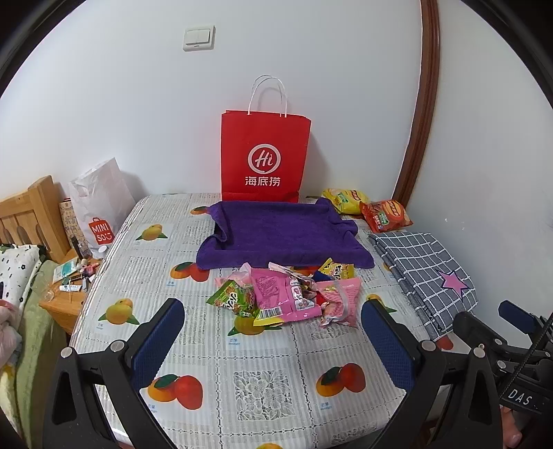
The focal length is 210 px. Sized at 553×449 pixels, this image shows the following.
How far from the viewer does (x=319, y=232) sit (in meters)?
0.55

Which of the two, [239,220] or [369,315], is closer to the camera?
[369,315]

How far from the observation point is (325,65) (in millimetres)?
466

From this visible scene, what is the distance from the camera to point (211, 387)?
0.770 ft

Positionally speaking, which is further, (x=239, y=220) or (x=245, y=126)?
(x=239, y=220)

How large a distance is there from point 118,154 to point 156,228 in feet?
1.10

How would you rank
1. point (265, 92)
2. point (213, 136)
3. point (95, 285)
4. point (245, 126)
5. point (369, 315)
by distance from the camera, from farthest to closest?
point (213, 136) → point (265, 92) → point (245, 126) → point (95, 285) → point (369, 315)

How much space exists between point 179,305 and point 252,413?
0.747 feet

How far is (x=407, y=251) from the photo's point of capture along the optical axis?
49.5 cm

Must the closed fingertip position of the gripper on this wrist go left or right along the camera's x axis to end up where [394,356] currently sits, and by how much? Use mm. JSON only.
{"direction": "right", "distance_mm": 51}

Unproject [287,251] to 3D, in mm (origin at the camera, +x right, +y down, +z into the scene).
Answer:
(30, 24, 432)

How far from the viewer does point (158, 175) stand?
0.61 meters

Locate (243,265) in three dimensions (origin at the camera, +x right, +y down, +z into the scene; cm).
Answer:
(-5.8, 4.9, 40.9)

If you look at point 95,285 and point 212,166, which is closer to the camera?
point 95,285

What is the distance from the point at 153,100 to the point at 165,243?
17.22 inches

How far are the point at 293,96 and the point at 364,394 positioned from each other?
0.73 meters

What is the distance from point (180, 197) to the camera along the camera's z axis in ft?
2.08

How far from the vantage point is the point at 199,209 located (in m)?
0.59

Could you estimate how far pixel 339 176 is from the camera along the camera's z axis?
71.8 cm

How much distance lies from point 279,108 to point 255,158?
0.644 feet

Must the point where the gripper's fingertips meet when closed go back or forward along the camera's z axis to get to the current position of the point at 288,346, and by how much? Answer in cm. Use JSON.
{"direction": "forward", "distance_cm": 17.2}

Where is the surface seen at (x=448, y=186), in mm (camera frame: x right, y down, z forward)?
(617, -188, 538)

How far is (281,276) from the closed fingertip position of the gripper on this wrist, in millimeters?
226

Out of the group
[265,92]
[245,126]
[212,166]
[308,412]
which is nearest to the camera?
[308,412]

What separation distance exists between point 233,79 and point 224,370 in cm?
68.2

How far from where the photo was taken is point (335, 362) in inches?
11.21

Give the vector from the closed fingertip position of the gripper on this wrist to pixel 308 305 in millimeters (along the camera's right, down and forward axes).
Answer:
(55, 65, 181)
